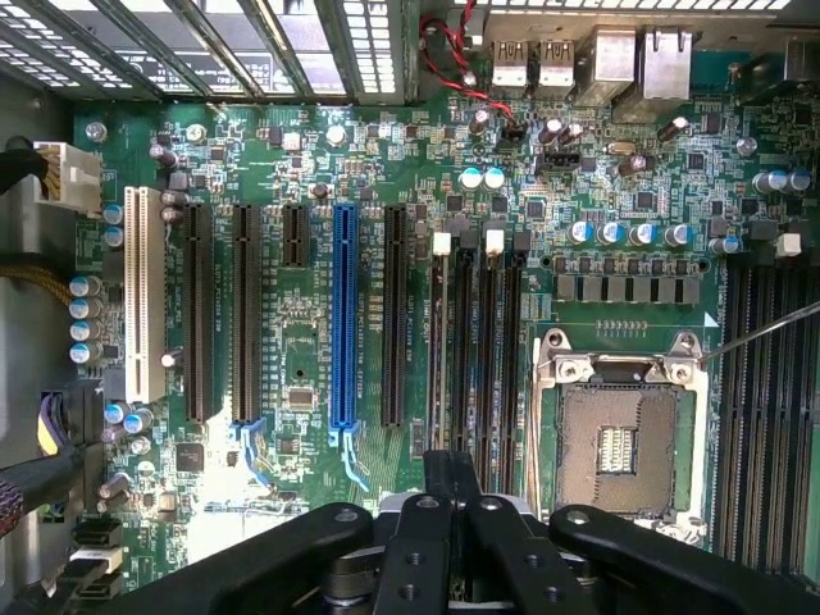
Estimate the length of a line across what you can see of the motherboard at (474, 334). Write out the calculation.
Actual size: about 26.8 cm
Opposite edges: (75, 346), (722, 328)
Size in the image = sqrt((722 - 75)^2 + (346 - 328)^2) = 647 px
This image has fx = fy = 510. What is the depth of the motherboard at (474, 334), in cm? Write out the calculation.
Depth = focal length * actual size / size in the image = 510 * 26.8 / 647 = 21.1 cm
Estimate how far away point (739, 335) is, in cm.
20.9
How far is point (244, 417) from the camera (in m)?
0.208
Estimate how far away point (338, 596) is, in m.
0.095
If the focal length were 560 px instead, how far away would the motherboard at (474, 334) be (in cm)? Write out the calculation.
Depth = focal length * actual size / size in the image = 560 * 26.8 / 647 = 23.2 cm
